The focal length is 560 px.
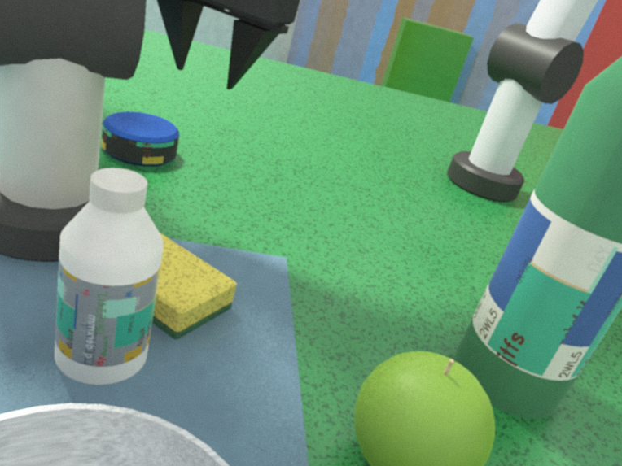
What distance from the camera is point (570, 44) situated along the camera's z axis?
72.4 centimetres

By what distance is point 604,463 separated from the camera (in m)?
0.405

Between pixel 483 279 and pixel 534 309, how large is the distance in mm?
215

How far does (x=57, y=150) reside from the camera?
0.421 meters

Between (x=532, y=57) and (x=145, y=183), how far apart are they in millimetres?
604

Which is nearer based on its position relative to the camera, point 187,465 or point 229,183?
point 187,465

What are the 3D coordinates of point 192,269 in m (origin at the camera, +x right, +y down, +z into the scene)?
(-0.092, 0.028, 0.436)

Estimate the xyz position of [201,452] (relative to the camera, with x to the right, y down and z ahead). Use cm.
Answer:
(-5.2, 10.5, 26.9)

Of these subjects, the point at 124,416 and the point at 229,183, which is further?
the point at 229,183

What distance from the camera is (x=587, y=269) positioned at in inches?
14.42

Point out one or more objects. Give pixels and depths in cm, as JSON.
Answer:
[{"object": "bottle", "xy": [107, 281], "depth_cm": 31.4}, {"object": "can", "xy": [139, 138], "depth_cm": 61.5}]

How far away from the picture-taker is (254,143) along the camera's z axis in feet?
2.568

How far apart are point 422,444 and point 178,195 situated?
386mm

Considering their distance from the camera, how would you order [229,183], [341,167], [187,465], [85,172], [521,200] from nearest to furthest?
[187,465] → [85,172] → [229,183] → [341,167] → [521,200]

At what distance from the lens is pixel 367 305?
1.658 feet

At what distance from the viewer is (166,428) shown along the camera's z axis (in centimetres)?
27.4

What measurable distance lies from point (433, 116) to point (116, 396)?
976 mm

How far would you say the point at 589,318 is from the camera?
38.2cm
